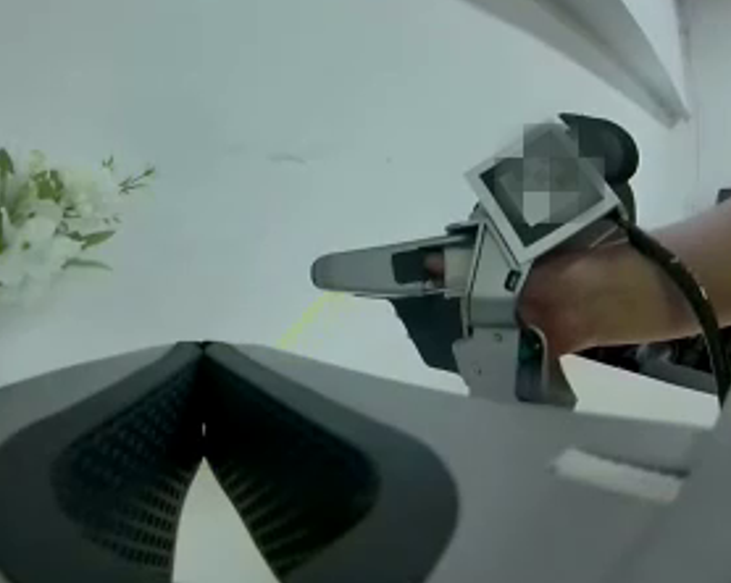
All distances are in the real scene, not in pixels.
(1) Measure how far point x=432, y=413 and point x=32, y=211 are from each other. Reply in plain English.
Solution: Close to 21.0 cm.
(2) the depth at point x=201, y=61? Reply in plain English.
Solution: 31.2 cm.
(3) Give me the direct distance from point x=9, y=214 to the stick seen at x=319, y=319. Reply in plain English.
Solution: Approximately 40.0 cm.
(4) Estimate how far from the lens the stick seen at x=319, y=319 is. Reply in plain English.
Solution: It's about 52.5 cm away.
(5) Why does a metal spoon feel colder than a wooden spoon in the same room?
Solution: Metal conducts heat away from your hand faster than wood does, so it feels colder even at the same temperature.
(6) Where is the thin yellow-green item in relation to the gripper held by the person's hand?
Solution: It is just below the tip of that gripper's jaws.
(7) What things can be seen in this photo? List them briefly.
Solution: Flowers, gripper jaws, a hand-held gripper device, an arm, a cable, a thin yellow-green stick
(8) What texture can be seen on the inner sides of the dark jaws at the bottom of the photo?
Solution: The inner sides have a grid-like, ribbed texture with rows of small openings.
